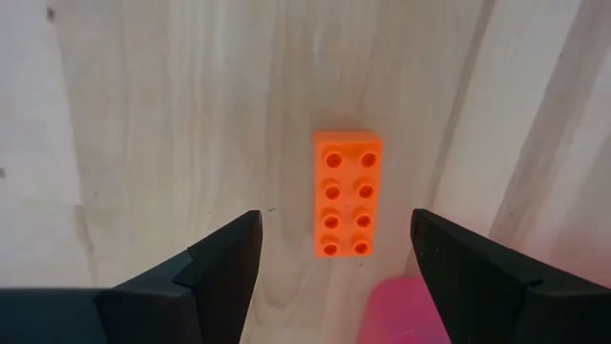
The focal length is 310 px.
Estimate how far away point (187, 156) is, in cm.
15.5
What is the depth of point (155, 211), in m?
0.165
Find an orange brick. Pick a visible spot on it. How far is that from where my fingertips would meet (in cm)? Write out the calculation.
Where the fingertips would meet: pixel (336, 229), depth ≈ 11.0 cm
Orange brick: pixel (347, 194), depth ≈ 14.8 cm
Ahead = object depth - fingertip depth = 14.8 - 11.0 = 3.8 cm
Right of the fingertips ≈ 0.9 cm
Down from the fingertips ≈ -1.0 cm
Straight-line distance = √(ahead² + right² + down²) = √(3.8² + 0.9² + (-1.0)²) = 4.0 cm
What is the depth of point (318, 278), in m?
0.189
